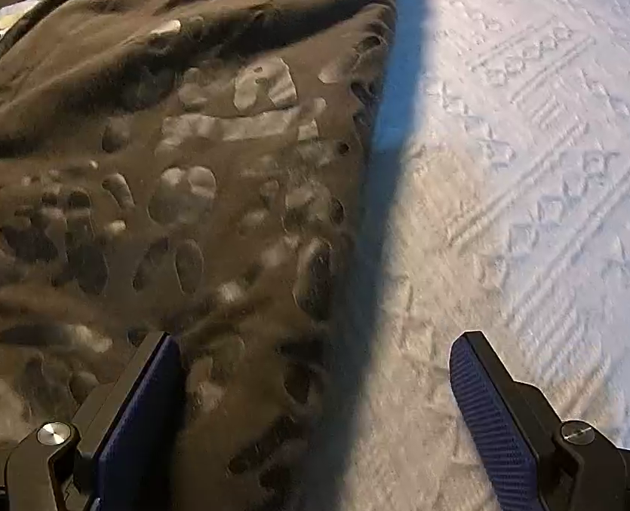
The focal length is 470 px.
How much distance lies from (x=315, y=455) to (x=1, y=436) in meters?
0.092

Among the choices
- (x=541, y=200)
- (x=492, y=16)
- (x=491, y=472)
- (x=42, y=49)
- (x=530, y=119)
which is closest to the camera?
(x=491, y=472)

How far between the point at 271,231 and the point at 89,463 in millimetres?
87

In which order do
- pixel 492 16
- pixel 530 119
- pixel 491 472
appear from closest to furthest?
pixel 491 472
pixel 530 119
pixel 492 16

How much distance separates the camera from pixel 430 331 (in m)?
0.133

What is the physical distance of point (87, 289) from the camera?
13.7 centimetres

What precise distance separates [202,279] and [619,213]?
0.147m

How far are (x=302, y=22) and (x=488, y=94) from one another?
0.296 ft

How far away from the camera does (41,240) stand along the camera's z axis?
0.470ft

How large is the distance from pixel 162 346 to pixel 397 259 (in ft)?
0.255

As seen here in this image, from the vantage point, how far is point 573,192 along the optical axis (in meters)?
0.152

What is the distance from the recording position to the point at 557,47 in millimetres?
208

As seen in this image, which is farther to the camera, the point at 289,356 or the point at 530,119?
the point at 530,119

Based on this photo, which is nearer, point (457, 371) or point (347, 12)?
point (457, 371)

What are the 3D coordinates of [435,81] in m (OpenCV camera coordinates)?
(0.057, -0.081, 0.201)

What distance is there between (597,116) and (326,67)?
0.405 ft

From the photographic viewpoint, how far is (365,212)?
6.32 inches

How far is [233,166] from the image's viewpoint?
0.155 m

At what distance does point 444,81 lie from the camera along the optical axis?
0.200 meters

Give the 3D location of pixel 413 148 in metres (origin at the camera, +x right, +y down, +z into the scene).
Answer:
(0.039, -0.042, 0.176)

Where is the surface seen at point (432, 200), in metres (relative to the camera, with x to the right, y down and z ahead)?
(0.042, -0.019, 0.160)

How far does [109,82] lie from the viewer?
0.570ft
